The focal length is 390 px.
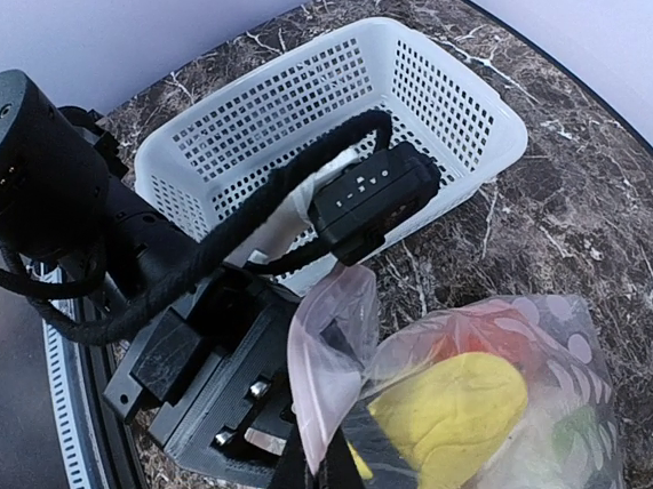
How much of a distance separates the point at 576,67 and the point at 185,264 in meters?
0.58

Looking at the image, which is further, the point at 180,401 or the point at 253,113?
the point at 253,113

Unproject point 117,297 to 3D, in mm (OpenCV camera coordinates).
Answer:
(-86, 22, 144)

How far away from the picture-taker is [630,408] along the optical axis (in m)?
0.27

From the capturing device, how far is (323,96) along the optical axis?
0.46 metres

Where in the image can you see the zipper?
[326,353]

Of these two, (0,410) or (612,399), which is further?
(0,410)

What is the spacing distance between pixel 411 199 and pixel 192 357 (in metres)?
0.09

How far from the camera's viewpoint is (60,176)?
0.11 metres

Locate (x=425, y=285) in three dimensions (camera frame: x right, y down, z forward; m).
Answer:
(0.097, 0.040, 0.374)

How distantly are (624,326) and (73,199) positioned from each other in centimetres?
43.7

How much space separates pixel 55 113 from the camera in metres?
0.11

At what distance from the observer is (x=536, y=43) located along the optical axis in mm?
494

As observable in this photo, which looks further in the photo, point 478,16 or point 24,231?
point 478,16

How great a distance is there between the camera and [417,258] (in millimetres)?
387

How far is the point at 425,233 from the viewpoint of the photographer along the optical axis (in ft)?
1.30

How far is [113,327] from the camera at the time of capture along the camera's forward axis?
11.2 centimetres

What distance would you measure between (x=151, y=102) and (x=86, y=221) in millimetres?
593
